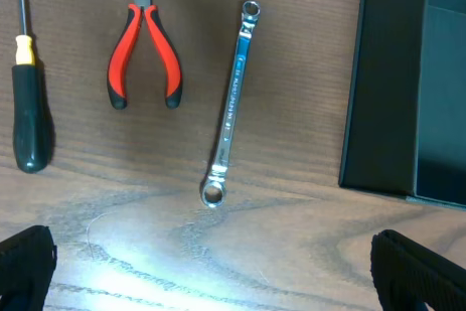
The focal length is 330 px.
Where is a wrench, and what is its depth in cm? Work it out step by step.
Position in the image: (213, 188)
Endpoints: (210, 206), (249, 0)
Size in pixels = √((249 − 210)² + (206 − 0)²) = 210 px
True size ≈ 16.8 cm
Distance from the camera = focal length × true size ÷ size in pixels = 330 × 16.8 ÷ 210 = 26.4 cm
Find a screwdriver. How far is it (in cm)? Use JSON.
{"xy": [32, 121], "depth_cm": 22.3}
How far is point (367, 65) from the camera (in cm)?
26.4
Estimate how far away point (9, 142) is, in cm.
23.7
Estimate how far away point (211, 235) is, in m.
0.249
